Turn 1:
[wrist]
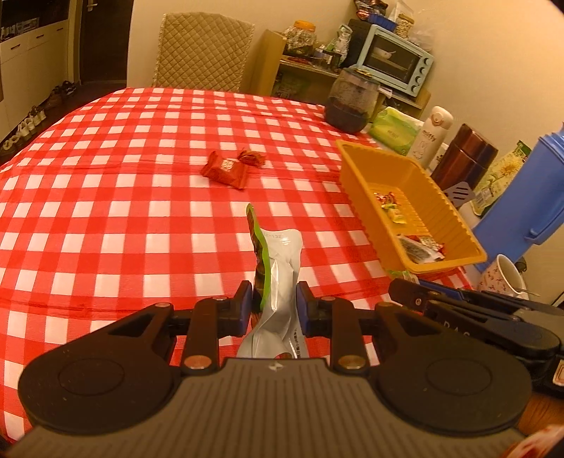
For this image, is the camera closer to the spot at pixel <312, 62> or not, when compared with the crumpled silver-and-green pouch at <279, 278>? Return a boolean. False
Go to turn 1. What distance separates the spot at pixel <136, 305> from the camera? 22.2 centimetres.
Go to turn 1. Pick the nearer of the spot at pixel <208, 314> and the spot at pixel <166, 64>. The spot at pixel <208, 314>.
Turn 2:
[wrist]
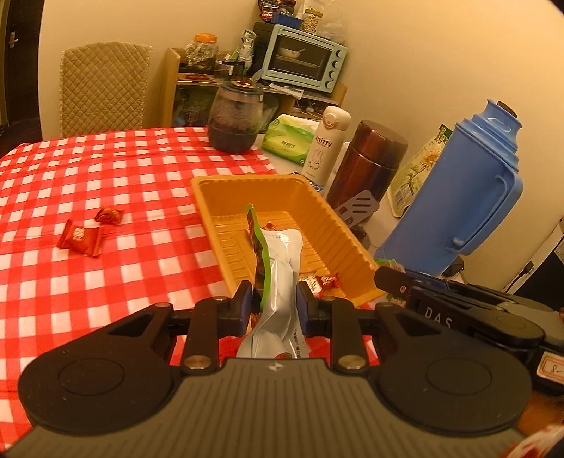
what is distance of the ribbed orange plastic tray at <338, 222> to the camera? 41.1 centimetres.
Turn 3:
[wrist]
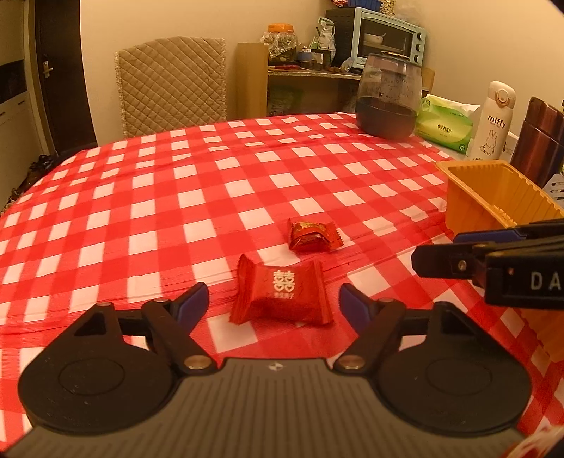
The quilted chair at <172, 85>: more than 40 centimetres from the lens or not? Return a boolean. True
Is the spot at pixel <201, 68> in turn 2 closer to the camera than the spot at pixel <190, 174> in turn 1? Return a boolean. False
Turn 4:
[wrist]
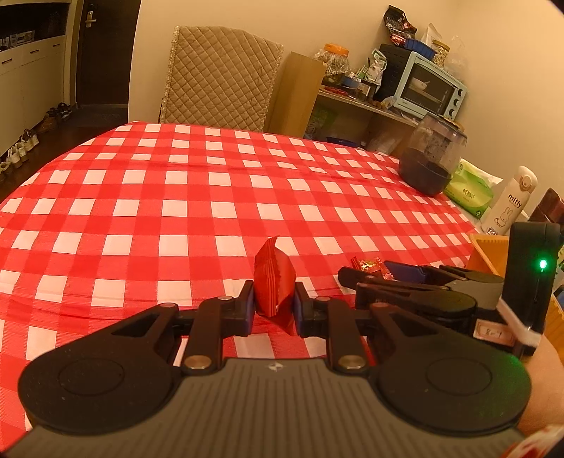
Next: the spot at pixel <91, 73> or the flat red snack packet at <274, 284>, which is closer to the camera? The flat red snack packet at <274, 284>.
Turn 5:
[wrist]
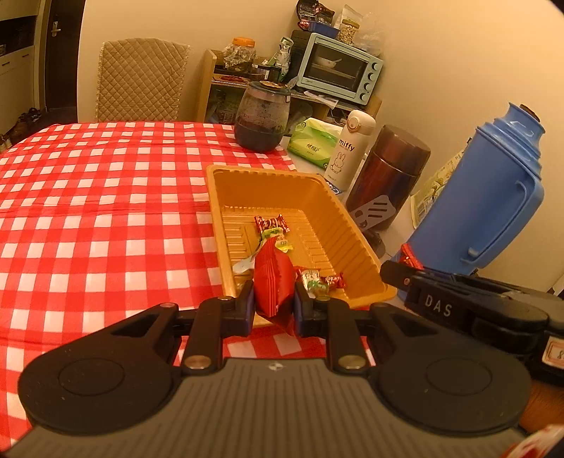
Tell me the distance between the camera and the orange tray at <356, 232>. 37.7 centimetres.
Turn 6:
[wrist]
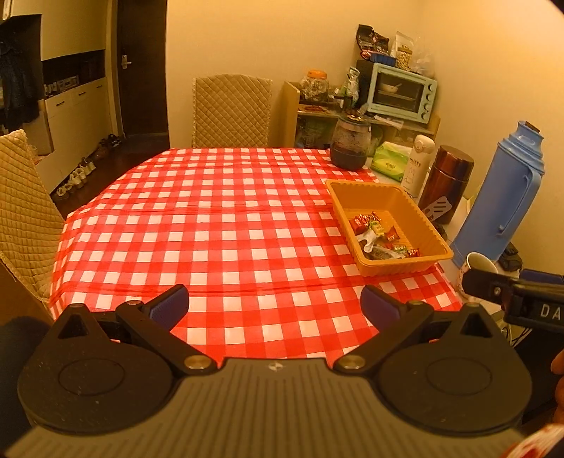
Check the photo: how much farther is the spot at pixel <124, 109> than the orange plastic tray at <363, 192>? 213.8 centimetres.
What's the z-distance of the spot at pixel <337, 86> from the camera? 147.7 centimetres.
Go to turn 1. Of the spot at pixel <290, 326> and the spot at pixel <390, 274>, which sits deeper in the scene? The spot at pixel <390, 274>.
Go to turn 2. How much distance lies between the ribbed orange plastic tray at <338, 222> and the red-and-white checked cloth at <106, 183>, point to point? 42.7 centimetres.
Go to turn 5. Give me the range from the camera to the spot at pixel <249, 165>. 56.8 centimetres.
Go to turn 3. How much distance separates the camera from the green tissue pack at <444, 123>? 45.6 centimetres.
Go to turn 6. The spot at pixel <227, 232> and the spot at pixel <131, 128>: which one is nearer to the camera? The spot at pixel <227, 232>.
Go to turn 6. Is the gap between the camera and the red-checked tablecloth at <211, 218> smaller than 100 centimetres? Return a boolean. True
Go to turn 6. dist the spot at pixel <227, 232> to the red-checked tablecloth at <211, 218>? 5.8 centimetres.
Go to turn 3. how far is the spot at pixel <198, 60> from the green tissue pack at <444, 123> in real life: 85.8 centimetres.
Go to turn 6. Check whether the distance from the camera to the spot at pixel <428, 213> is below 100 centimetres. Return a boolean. True
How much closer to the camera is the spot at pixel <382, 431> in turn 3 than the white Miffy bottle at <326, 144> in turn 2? 51.1 centimetres.
